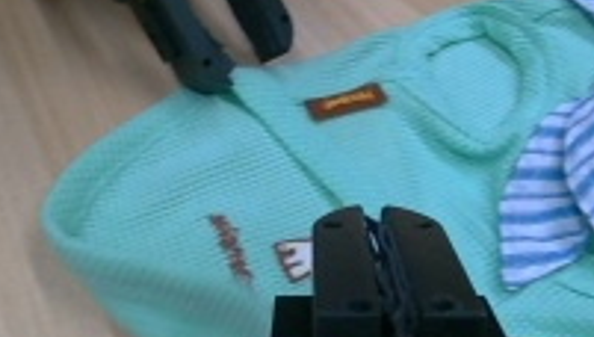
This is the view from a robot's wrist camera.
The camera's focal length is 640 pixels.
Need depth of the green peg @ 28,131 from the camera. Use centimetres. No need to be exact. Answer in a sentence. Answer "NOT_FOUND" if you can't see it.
NOT_FOUND
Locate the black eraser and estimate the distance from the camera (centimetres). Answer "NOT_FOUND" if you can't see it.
NOT_FOUND
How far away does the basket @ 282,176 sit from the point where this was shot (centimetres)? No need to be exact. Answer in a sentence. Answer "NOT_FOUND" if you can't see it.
NOT_FOUND
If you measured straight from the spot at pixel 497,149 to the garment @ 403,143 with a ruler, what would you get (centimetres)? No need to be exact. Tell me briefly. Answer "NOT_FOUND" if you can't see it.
Roughly 3 centimetres in a straight line.
